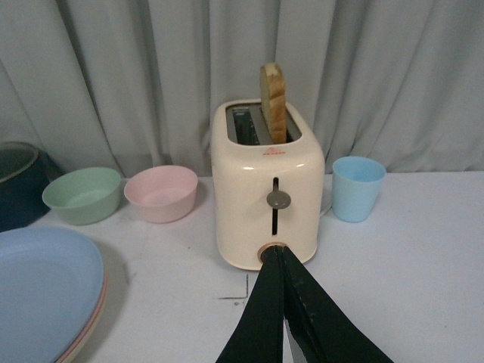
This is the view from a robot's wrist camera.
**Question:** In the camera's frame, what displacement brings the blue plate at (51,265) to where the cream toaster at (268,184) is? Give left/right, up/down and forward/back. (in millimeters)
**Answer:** right by 280, up by 106, back by 86

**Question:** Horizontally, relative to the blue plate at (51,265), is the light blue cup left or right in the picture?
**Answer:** right

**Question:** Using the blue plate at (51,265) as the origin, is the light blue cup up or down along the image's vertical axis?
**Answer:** up

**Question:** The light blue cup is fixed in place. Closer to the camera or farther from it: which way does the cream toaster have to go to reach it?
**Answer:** farther

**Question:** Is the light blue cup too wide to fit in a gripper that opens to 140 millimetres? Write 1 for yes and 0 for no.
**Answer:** 0

